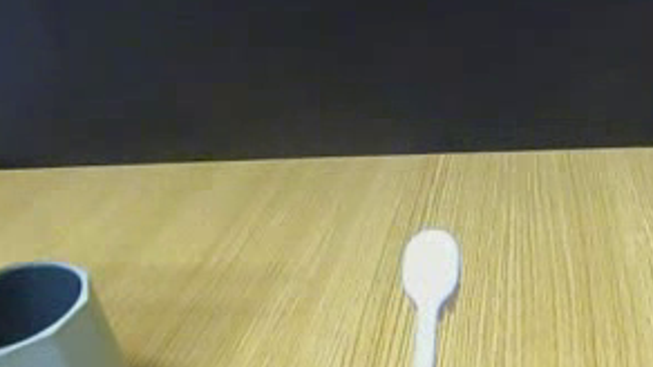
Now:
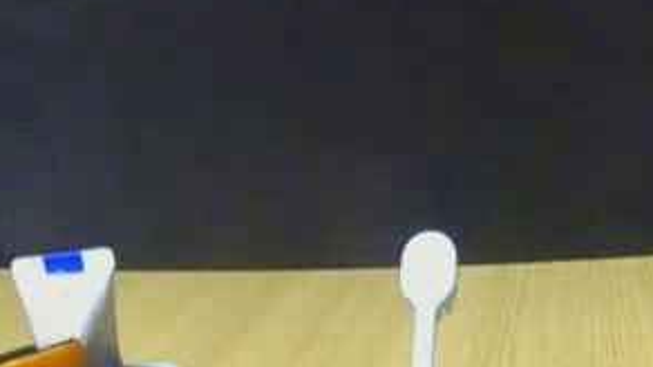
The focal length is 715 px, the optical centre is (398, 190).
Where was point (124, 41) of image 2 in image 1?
out of view
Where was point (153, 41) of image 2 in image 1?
out of view
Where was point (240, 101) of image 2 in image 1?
out of view
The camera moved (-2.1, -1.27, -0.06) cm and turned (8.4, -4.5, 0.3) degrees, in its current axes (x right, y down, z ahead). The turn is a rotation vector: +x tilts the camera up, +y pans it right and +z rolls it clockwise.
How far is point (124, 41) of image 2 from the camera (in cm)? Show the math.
In image 1: out of view, so can't triangulate
Depth by eye ≈ 59.0 cm
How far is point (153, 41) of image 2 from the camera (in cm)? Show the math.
In image 1: out of view, so can't triangulate
Depth by eye ≈ 58.4 cm
